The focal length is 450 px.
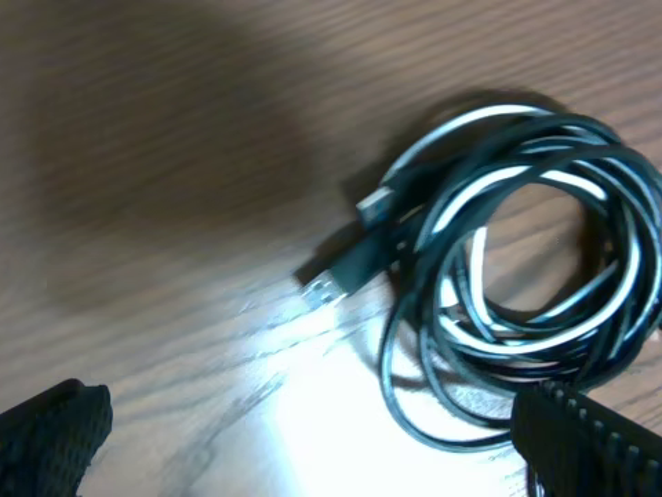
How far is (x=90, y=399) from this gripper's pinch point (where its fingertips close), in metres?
0.043

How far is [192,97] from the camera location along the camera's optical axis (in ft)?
0.517

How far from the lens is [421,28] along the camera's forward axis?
17.1cm

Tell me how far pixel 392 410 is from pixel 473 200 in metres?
0.082

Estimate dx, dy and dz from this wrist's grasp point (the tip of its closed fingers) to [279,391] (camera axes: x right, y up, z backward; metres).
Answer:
(-0.016, -0.022, -0.080)

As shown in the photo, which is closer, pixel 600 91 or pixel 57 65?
pixel 57 65

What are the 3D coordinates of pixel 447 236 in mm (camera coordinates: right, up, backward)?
(39, 4, -154)

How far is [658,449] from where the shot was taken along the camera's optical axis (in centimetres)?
6.7

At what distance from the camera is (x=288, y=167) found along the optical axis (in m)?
0.167

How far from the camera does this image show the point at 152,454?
0.168 m

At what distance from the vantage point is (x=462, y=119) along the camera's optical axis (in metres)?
0.166

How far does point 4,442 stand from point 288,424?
124 mm

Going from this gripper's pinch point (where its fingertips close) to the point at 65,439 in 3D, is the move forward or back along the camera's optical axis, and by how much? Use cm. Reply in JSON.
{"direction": "back", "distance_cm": 2.0}

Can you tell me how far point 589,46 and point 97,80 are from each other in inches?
7.50

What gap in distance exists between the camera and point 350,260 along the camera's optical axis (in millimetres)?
165

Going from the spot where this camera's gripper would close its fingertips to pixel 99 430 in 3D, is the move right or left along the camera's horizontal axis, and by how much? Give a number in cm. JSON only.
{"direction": "left", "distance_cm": 4.2}

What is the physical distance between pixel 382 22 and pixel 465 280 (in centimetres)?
10.1

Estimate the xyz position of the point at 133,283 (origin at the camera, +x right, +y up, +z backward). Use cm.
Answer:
(-7.2, -1.3, -16.0)

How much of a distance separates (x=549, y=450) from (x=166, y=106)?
15.0cm

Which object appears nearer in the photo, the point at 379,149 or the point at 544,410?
the point at 544,410

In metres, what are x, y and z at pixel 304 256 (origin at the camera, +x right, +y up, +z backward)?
(-0.010, -0.003, -0.171)

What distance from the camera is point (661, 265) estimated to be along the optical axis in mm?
168

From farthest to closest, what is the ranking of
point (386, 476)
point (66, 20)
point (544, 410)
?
point (386, 476)
point (66, 20)
point (544, 410)

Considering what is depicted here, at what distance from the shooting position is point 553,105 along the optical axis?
0.604 feet

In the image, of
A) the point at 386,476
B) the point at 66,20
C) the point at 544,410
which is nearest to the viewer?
the point at 544,410
